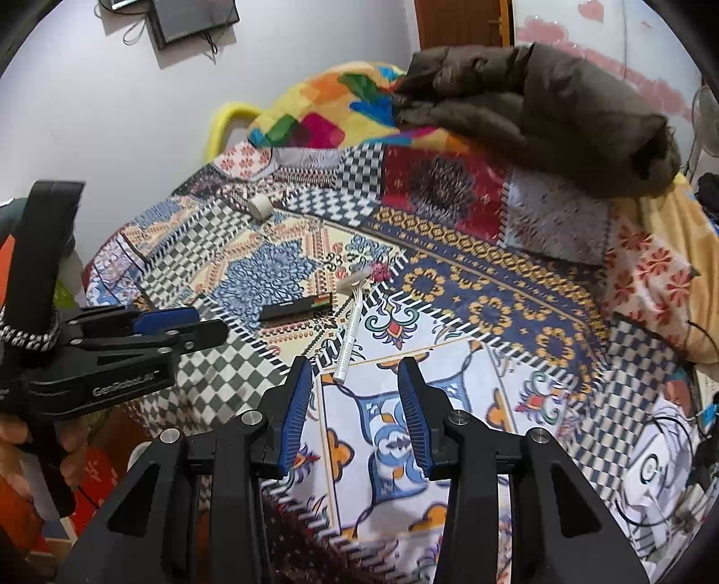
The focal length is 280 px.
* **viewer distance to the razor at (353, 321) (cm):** 24.1
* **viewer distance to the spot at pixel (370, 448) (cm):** 17.6
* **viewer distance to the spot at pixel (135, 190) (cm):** 84.2
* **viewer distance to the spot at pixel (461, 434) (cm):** 6.9
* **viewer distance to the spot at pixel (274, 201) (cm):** 41.9
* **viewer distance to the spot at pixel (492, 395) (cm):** 18.1
